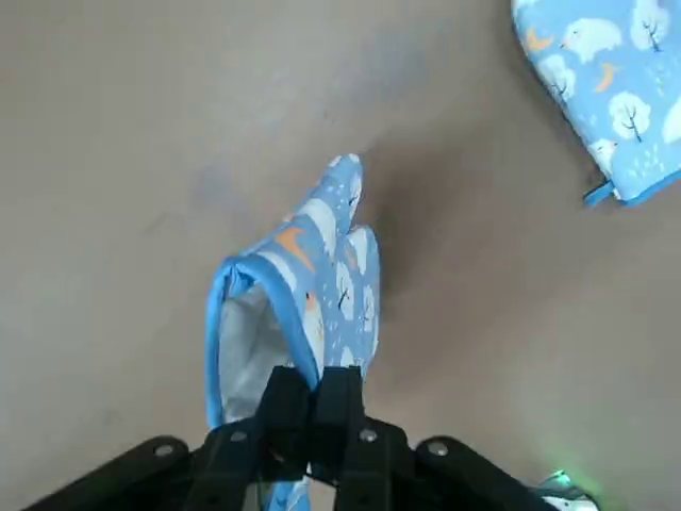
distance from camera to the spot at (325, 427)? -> 0.111 m
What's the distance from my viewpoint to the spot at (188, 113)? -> 0.415 m
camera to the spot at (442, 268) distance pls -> 0.479 m
